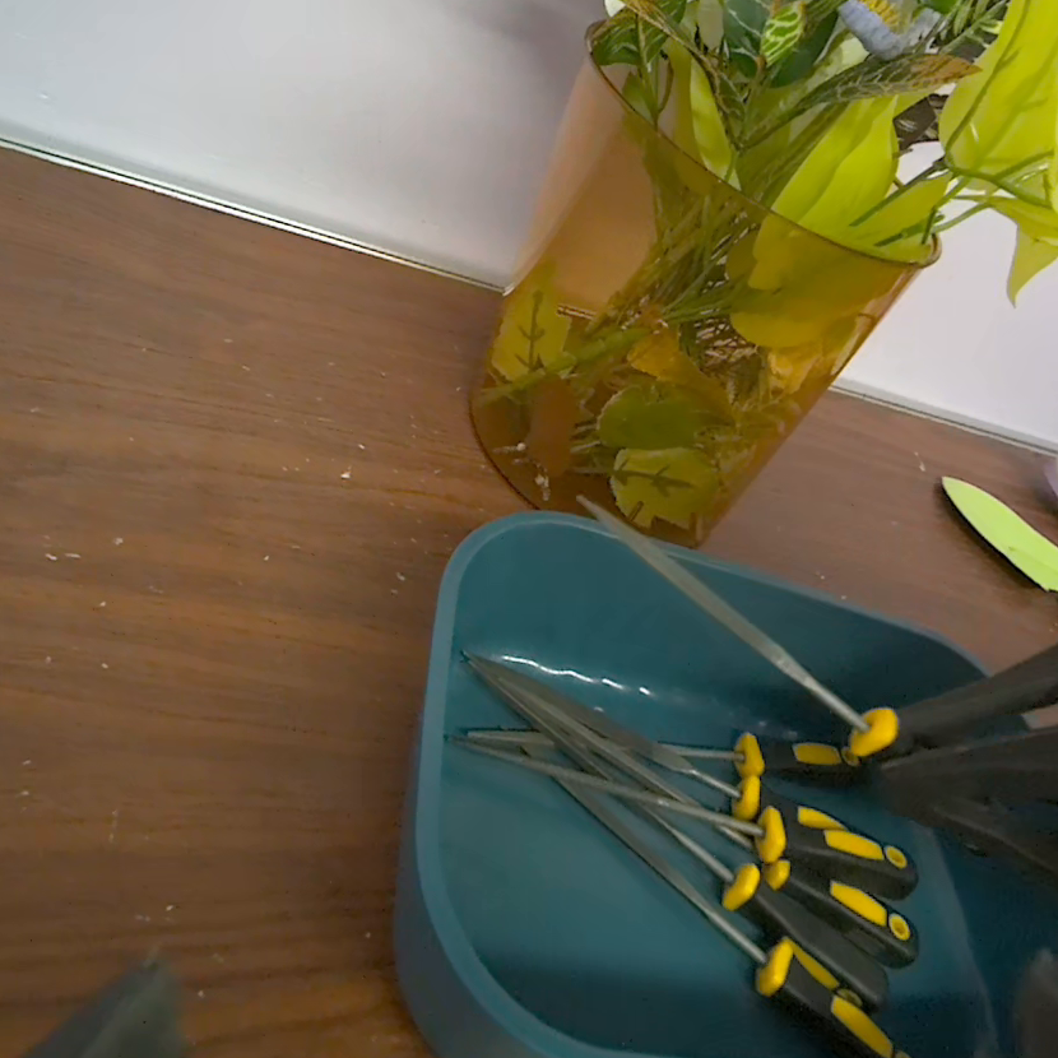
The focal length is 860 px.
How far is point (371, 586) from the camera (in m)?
0.33
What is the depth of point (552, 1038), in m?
0.18
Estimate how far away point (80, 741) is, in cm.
24.7
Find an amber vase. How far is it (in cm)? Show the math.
Location: (692, 315)
Opposite edges: (525, 264), (802, 416)
Span in the image = √((802 − 525)² + (416 − 264)²) = 316 px
Actual span ≈ 14.0 cm
Depth = focal length × actual span ÷ span in the image = 860 × 14.0 ÷ 316 = 38.1 cm
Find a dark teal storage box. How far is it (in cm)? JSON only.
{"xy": [574, 989], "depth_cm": 26.0}
